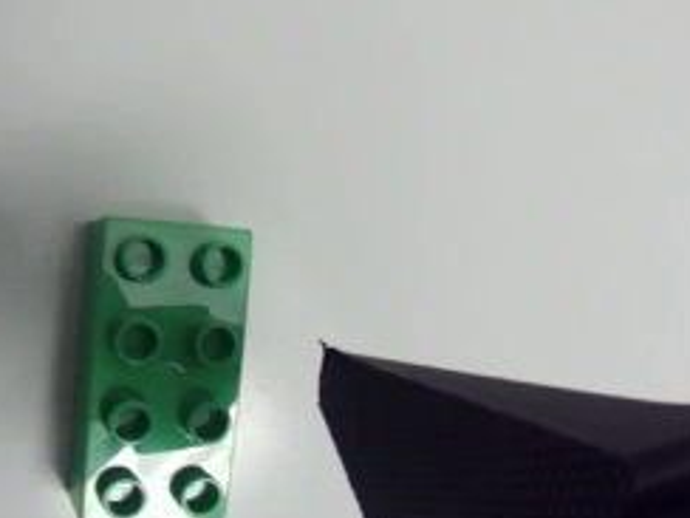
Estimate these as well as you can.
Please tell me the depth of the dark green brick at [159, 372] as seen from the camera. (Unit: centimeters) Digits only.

12.1

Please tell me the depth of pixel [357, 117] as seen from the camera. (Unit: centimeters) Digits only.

16.9

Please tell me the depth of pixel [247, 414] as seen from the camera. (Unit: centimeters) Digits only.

15.2

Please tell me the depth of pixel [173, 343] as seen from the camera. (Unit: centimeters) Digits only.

12.2

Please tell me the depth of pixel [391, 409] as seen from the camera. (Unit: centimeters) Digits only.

9.5

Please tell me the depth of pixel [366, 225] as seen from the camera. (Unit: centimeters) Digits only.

17.0

